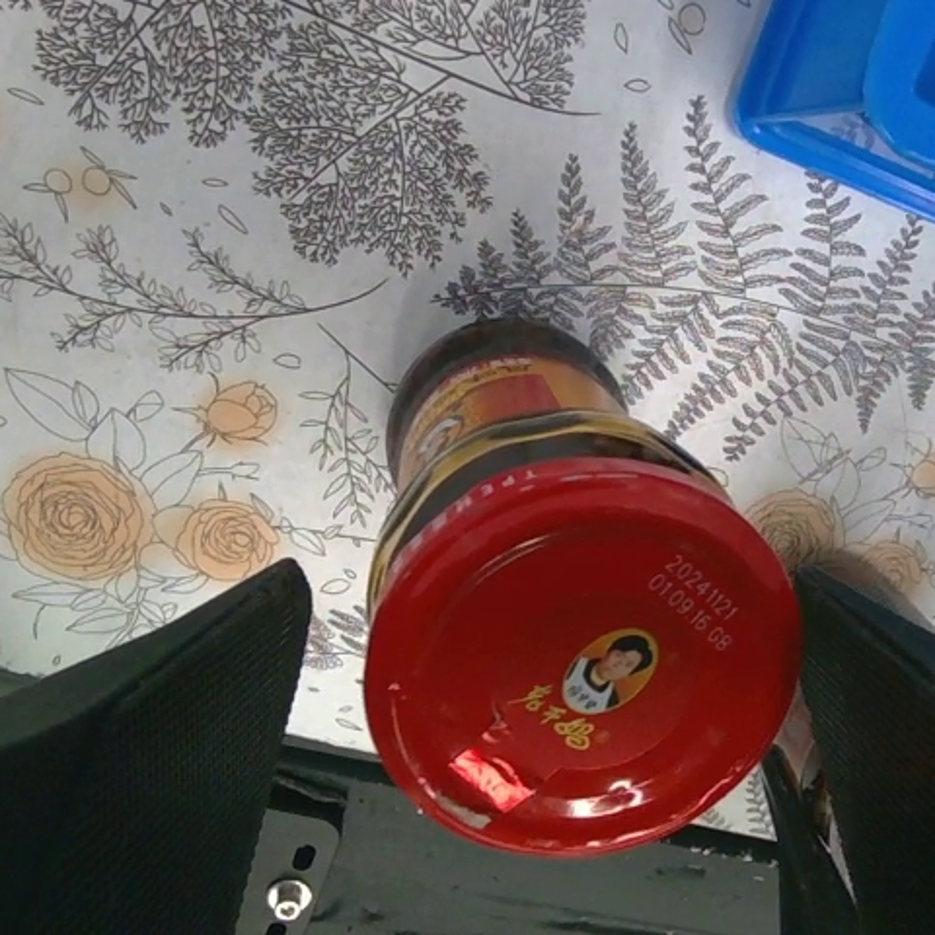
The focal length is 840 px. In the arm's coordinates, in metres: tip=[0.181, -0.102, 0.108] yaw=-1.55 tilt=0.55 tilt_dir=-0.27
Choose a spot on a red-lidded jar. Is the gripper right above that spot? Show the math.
Red-lidded jar: pixel (585, 673)
Where the gripper would land: (551, 581)
Gap right in the image: about 0.000 m
Gap up in the image: about 0.001 m
Image right, in the arm's axes = (cos(yaw), sin(yaw)) = (cos(-1.55), sin(-1.55)) = (0.021, -1.000)
Image up, in the arm's axes = (-sin(yaw), cos(yaw)) = (1.000, 0.021)
Move = gap right * image right + gap up * image up = 0.000 * (0.021, -1.000) + 0.001 * (1.000, 0.021) = (0.001, 0.000) m
Goal = tip + move = (0.181, -0.102) + (0.001, 0.000) = (0.182, -0.102) m
Length of the move = sqrt(0.001^2 + 0.000^2) = 0.001 m
Lined up (within 0.02 m)? 0.001 < 0.02, so yes
